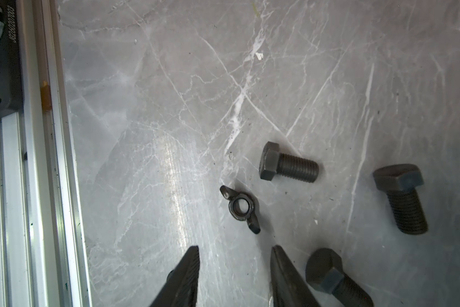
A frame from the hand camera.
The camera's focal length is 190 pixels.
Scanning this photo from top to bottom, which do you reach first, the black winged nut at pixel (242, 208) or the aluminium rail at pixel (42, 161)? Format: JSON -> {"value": "the aluminium rail"}
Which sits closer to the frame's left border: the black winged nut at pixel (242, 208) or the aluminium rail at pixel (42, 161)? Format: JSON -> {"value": "the aluminium rail"}
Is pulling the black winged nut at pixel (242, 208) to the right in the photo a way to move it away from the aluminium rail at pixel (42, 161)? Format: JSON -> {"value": "yes"}
